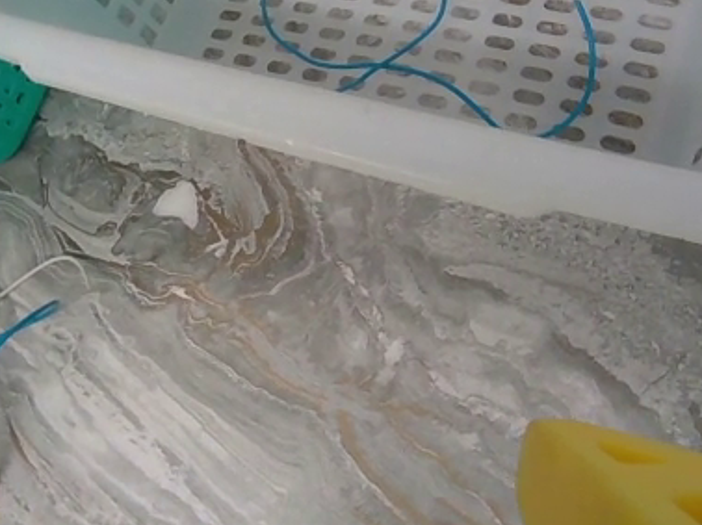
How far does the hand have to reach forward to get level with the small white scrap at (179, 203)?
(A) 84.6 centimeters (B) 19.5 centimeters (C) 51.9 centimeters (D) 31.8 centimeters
(B) 19.5 centimeters
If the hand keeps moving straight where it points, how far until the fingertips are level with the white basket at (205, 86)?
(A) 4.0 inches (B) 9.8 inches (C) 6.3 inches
(A) 4.0 inches
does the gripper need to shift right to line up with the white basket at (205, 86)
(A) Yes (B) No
(B) No
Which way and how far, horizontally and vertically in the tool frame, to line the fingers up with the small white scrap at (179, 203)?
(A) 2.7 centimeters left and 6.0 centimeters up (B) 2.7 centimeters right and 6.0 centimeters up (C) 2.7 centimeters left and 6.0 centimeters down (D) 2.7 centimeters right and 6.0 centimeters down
(C) 2.7 centimeters left and 6.0 centimeters down
